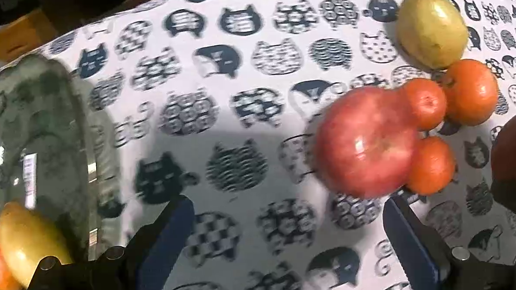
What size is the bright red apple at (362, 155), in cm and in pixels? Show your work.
Physical size ≈ 6.7 cm
Endpoints: (352, 196), (380, 87)
Size in pixels = √((380 − 352)² + (196 − 87)²) = 113 px
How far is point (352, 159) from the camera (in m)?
0.144
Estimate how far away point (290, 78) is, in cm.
21.5
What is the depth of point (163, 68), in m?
0.189
